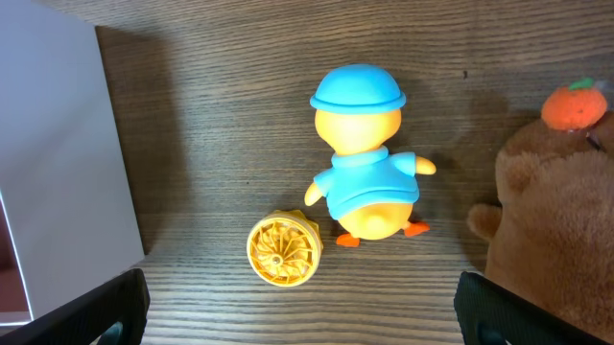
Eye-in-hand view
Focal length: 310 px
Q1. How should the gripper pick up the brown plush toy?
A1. Gently, around its soft body

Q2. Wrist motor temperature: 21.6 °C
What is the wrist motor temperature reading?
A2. 21.6 °C

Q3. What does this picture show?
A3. A yellow duck figure in blue clothing, a round yellow finned piece, a brown plush toy and a white box-like object sit on a dark wooden surface, with dark gripper tips at the bottom.

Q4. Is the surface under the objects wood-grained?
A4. Yes, it has wood grain

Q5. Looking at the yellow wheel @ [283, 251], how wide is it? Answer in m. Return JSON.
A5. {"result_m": 0.052}

